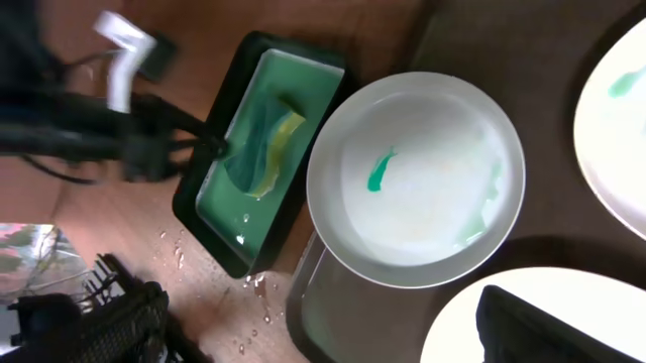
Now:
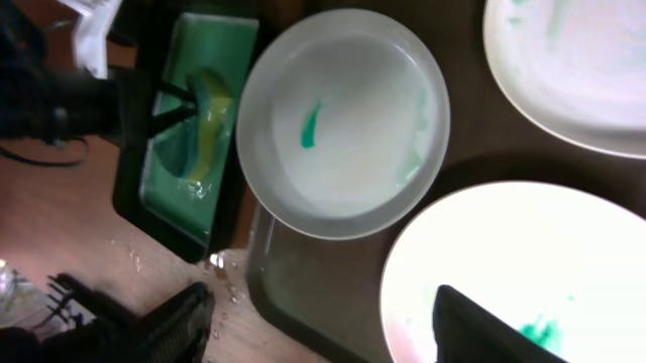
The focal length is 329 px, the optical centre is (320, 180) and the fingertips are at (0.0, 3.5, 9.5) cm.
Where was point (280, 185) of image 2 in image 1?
[338, 219]
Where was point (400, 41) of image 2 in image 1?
[483, 111]
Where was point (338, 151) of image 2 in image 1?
[402, 200]
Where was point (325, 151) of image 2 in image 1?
[389, 198]
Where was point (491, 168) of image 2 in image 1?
[563, 252]
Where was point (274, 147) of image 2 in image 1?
[339, 184]
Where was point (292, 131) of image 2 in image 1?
[360, 172]
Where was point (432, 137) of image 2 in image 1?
[501, 207]
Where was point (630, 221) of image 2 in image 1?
out of view
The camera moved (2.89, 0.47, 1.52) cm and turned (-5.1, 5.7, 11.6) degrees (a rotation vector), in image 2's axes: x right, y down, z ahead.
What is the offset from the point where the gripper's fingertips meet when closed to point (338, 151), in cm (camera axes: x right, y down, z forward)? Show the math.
In image 1: (402, 200)
Lens distortion: small
Corrected for the turn = (402, 200) rotated by (5.1, -5.7, -11.6) degrees = (368, 157)
Shift in x = 368 - 338 = 30 px
Pixels from centre = 368 - 320 = 48 px
Depth = (focal length × move right - pixels from centre × move ahead) / shift = (329 × 2.89 - 48 × 1.52) / 30 = (950.81 - 72.96) / 30 = 877.85 / 30 = 29.3 cm
Right of the camera = (x - centre x) × depth / focal length = (338 - 320) × 29.3 / 329 = 1.6 cm
Down from the camera = (y - centre y) × depth / focal length = (151 - 180) × 29.3 / 329 = -2.6 cm
Offset = (right, down, depth) - fingertips = (1.6, -2.6, 29.3) - (0.0, 3.5, 9.5) = (1.6, -6.1, 19.8) cm
Would closing now pinch that exact spot? no
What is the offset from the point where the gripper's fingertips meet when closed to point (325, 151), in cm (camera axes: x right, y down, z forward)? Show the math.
In image 1: (389, 198)
Lens distortion: small
Corrected for the turn = (389, 198) rotated by (5.1, -5.7, -11.6) degrees = (355, 158)
Shift in x = 355 - 325 = 30 px
Pixels from centre = 355 - 320 = 35 px
Depth = (focal length × move right - pixels from centre × move ahead) / shift = (329 × 2.89 - 35 × 1.52) / 30 = (950.81 - 53.2) / 30 = 897.61 / 30 = 29.9 cm
Right of the camera = (x - centre x) × depth / focal length = (325 - 320) × 29.9 / 329 = 0.5 cm
Down from the camera = (y - centre y) × depth / focal length = (151 - 180) × 29.9 / 329 = -2.6 cm
Offset = (right, down, depth) - fingertips = (0.5, -2.6, 29.9) - (0.0, 3.5, 9.5) = (0.5, -6.1, 20.4) cm
Would closing now pinch that exact spot? no
